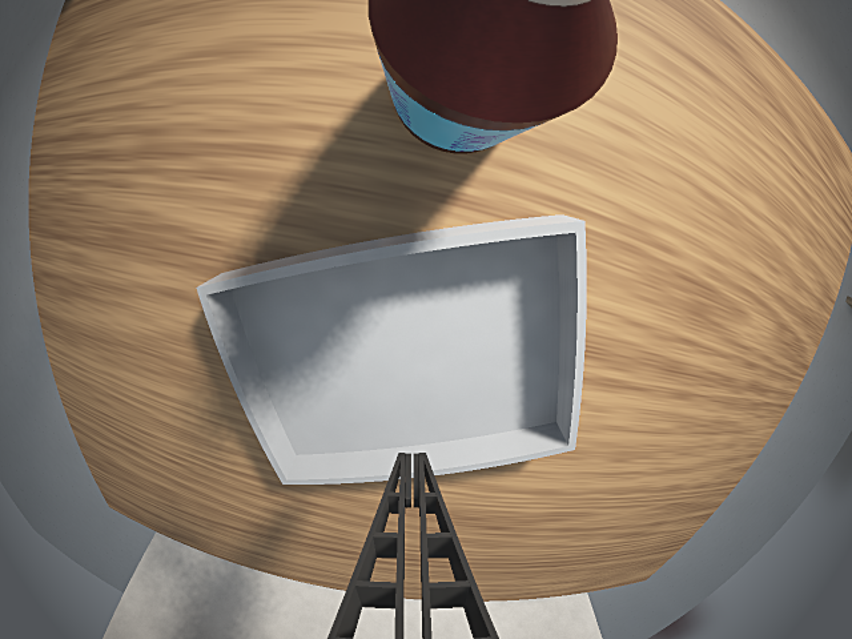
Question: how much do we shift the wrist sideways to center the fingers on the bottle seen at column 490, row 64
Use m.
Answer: For the bottle seen at column 490, row 64: 0.018 m to the right.

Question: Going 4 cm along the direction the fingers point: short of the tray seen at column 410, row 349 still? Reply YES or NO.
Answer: YES.

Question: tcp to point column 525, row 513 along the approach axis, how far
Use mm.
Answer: Close to 83 mm.

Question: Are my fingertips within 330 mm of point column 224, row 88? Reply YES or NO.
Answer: YES.

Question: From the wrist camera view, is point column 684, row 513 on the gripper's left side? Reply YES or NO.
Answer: NO.

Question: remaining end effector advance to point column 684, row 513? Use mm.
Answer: Point column 684, row 513 is 81 mm ahead.

